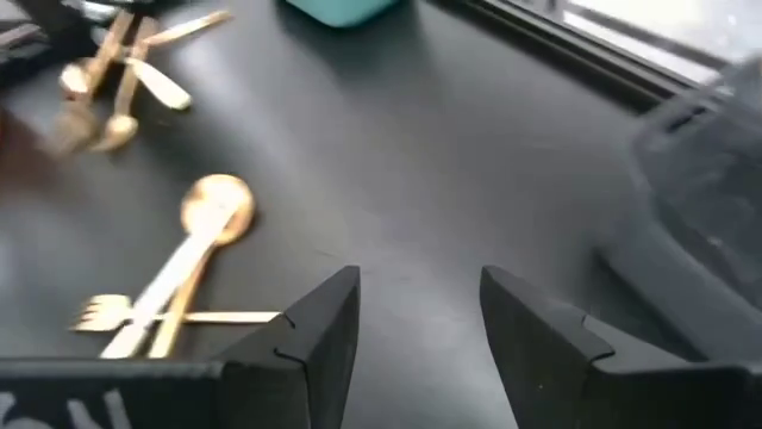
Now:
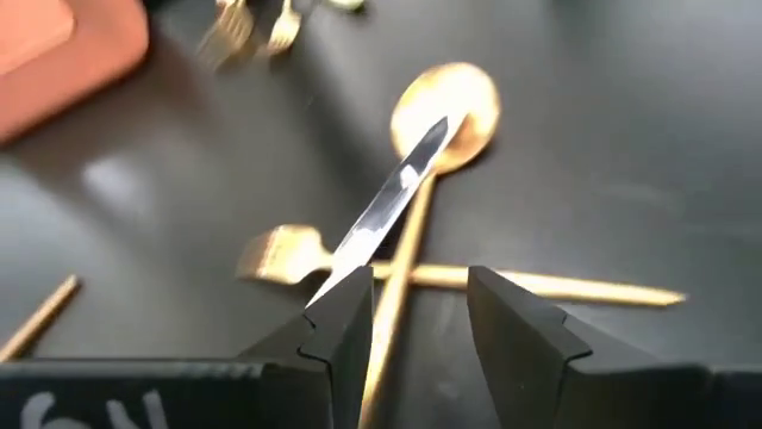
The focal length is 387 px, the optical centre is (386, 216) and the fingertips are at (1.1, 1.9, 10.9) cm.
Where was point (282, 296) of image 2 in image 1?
[100, 339]
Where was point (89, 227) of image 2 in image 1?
out of view
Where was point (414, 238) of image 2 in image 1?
[191, 293]
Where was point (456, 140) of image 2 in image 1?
[229, 223]
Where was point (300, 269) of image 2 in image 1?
[111, 320]
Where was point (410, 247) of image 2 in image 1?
[186, 299]
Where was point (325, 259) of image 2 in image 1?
[129, 312]
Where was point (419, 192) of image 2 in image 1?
[202, 259]
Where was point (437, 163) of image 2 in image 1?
[217, 239]
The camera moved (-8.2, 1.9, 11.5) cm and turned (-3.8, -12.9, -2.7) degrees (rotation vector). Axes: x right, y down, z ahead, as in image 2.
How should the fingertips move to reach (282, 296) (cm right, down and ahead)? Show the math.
Same point in image 1: (100, 339)
Lens distortion: too large to triangulate
Depth: about 17.6 cm
Right of the camera = (x - centre x) * depth / focal length = (282 - 386) * 17.6 / 387 = -4.7 cm
Down from the camera = (y - centre y) * depth / focal length = (296 - 216) * 17.6 / 387 = 3.6 cm
From the fingertips = (right, down, depth) - fingertips = (-4.7, 3.6, 17.6) - (1.1, 1.9, 10.9) = (-5.8, 1.7, 6.7) cm
Is that point where the fingertips would close? no
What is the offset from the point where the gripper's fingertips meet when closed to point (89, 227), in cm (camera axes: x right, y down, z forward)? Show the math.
Same point in image 1: out of view, so can't triangulate
Depth: about 24.6 cm
Right of the camera: about -19.1 cm
Down from the camera: about 0.7 cm
From the fingertips = (right, down, depth) - fingertips = (-19.1, 0.7, 24.6) - (1.1, 1.9, 10.9) = (-20.2, -1.2, 13.7) cm
Is that point where the fingertips would close? no
